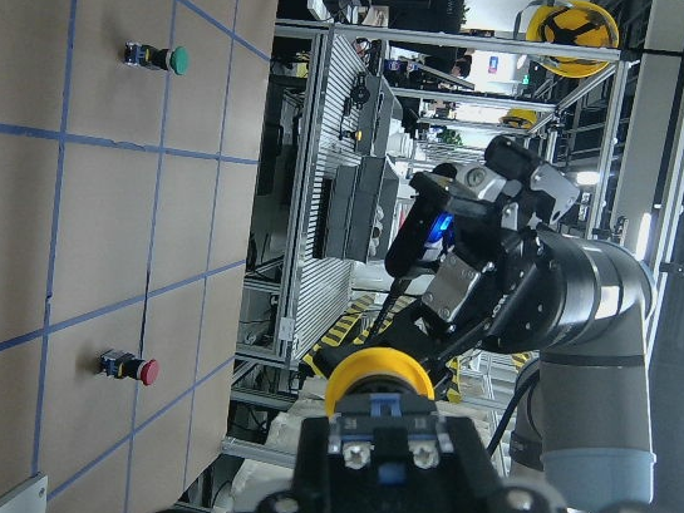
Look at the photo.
[request] How far from the point at <177, 201> is the point at <567, 389> in inches?
[reply] About 30.3 inches.
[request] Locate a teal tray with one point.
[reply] The camera can't see the teal tray from here.
[request] Say the depth of the cap @ <378, 378>. Give it in inches.
[reply] That's 7.5 inches.
